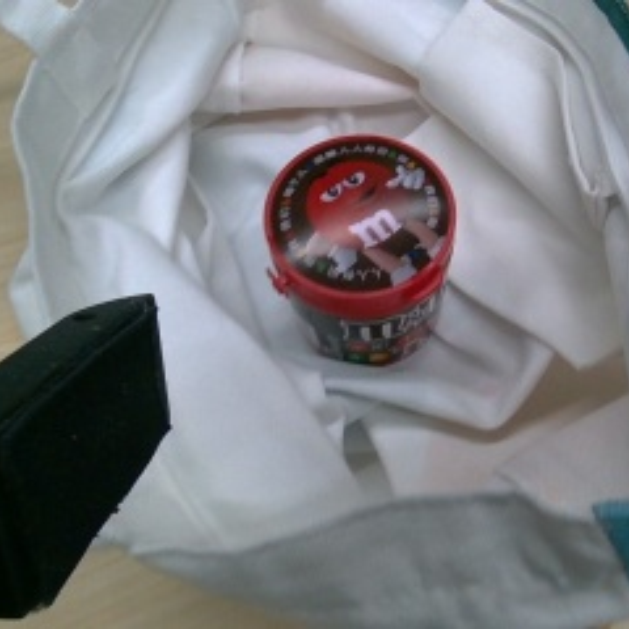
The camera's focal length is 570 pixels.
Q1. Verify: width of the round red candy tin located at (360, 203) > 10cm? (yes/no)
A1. no

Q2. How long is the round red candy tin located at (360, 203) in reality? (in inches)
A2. 3.2in

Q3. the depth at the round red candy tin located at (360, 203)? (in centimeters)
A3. 18.8cm

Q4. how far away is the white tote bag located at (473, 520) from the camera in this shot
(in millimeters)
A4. 129mm

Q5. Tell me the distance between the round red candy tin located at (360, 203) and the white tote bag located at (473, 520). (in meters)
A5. 0.106m

